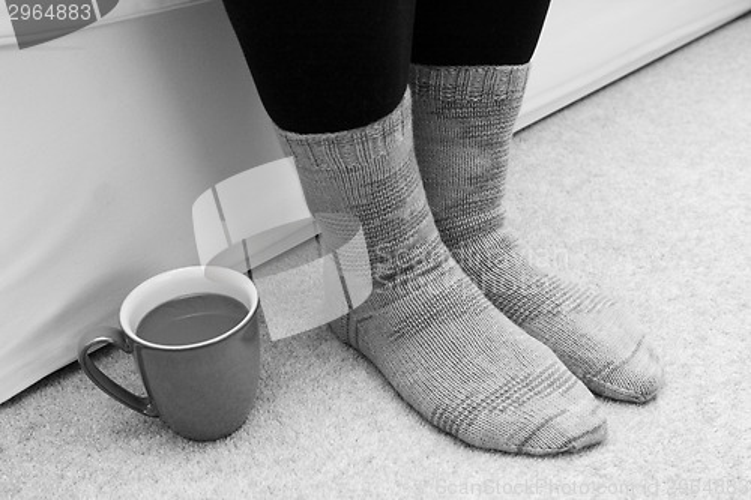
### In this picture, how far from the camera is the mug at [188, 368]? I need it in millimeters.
about 805 millimeters

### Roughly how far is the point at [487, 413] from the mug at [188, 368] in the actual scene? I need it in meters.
about 0.191 meters

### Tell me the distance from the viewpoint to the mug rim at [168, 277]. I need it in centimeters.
about 84.5 centimeters

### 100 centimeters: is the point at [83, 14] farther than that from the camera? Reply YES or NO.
NO

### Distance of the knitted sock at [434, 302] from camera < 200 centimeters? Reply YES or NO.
YES

